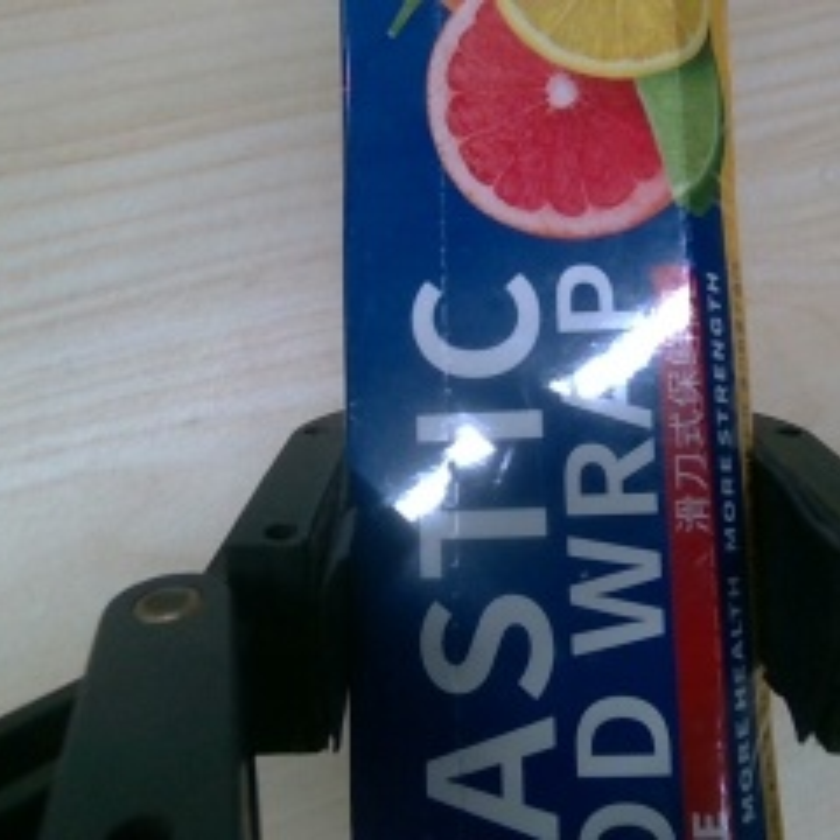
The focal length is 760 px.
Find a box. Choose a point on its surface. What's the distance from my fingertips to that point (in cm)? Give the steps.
Where the fingertips would meet: pixel (538, 463), depth ≈ 11.2 cm
Box: pixel (558, 719), depth ≈ 7.6 cm
Forward = object depth − fingertip depth = 7.6 − 11.2 = -3.6 cm
Right of the fingertips ≈ -0.1 cm
Down from the fingertips ≈ 2.4 cm
Straight-line distance = √(forward² + right² + down²) = √((-3.6)² + (-0.1)² + 2.4²) = 4.3 cm
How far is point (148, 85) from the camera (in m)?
0.14
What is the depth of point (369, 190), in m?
0.09
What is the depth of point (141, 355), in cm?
13.4
